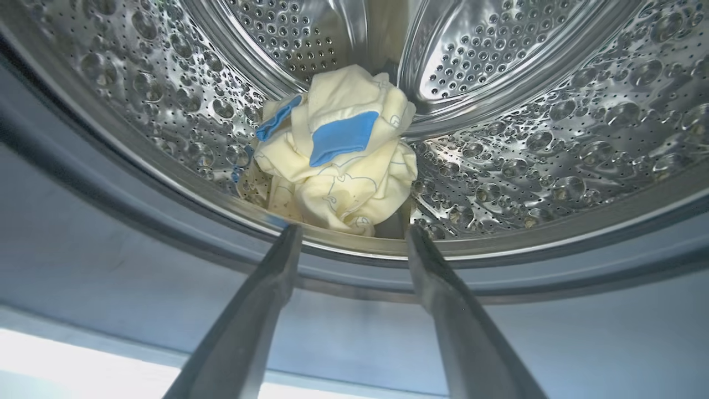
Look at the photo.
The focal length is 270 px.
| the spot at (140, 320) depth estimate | 133 millimeters |
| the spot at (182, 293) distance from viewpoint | 157 millimeters |
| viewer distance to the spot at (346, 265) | 199 millimeters |
